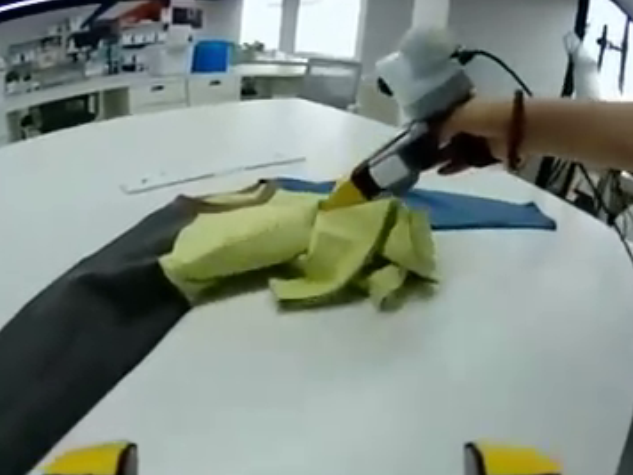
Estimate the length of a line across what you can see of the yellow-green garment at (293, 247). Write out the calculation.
Physical size ≈ 23.7 cm
Edges: (175, 244), (435, 251)
Size in the image = √((435 − 175)² + (251 − 244)²) = 260 px
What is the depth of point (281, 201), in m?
0.441
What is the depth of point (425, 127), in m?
0.279
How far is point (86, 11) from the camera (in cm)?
414.1
